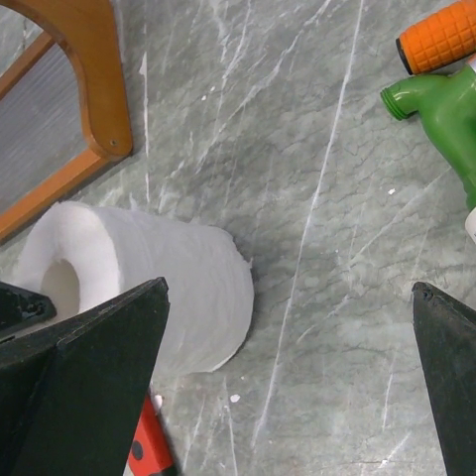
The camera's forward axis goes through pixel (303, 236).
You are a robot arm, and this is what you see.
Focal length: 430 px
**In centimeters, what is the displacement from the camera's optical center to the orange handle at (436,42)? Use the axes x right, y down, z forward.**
6.9, -10.0, 22.0

